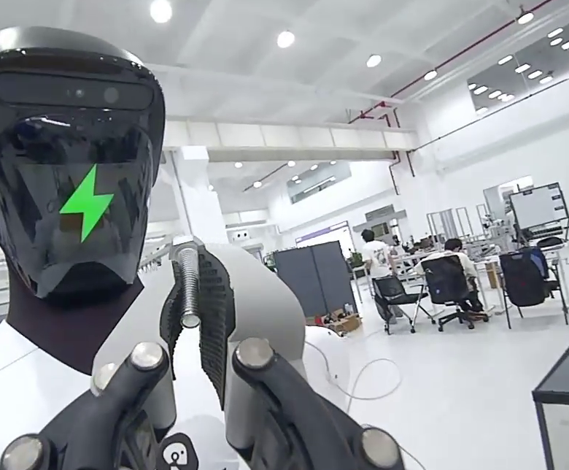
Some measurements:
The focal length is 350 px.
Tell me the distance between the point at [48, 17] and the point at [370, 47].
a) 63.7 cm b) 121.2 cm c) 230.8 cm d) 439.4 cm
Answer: d
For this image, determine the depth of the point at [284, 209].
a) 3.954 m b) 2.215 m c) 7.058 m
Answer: c
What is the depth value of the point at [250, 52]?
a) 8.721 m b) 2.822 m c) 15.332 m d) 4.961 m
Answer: d
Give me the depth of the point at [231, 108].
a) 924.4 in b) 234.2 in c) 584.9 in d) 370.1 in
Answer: b
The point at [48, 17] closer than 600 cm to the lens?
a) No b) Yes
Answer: b
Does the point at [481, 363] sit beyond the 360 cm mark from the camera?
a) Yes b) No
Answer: b
